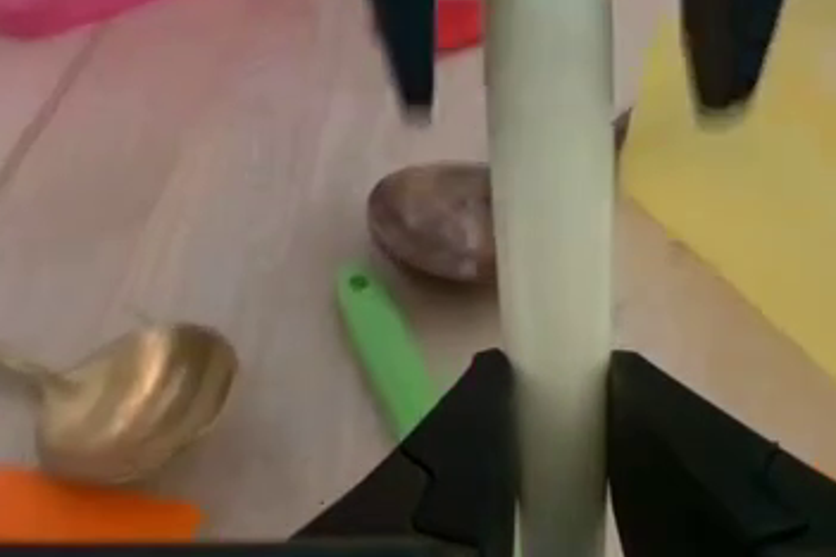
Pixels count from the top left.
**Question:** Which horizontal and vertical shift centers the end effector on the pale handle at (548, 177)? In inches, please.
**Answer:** Left: 0.1 in / up: 1.1 in

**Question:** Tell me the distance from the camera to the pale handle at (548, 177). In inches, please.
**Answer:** 4.1 in

